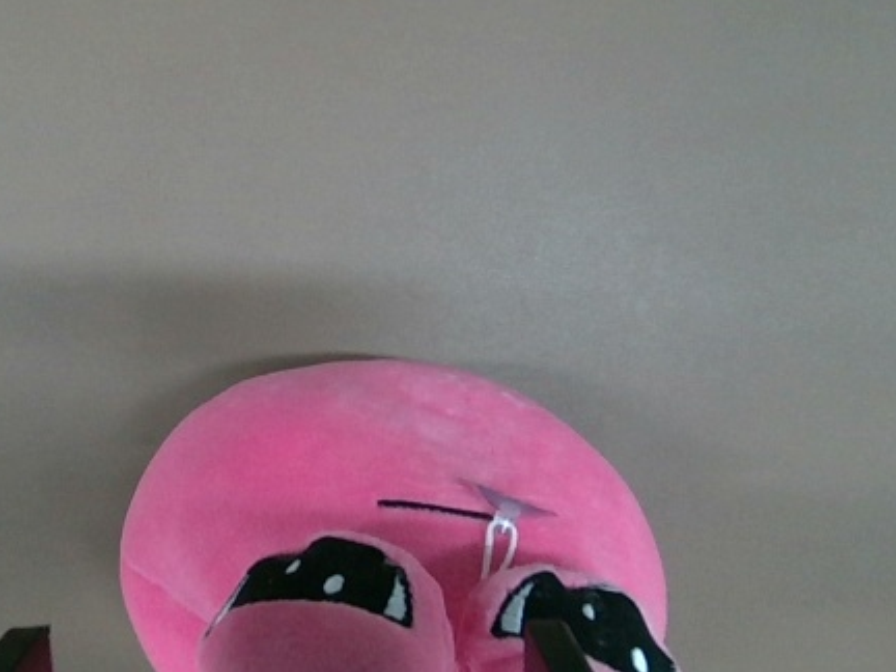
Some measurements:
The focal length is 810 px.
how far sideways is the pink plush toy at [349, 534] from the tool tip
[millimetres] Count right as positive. 13
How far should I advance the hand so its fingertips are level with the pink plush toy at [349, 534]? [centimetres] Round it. 6
